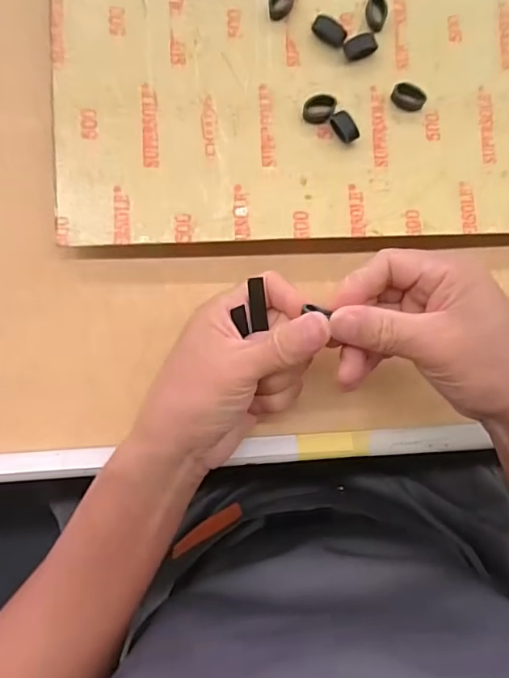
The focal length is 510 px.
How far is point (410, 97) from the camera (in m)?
0.323
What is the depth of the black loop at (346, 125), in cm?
31.9
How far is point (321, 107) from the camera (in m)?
0.316
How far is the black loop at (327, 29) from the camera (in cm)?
32.3
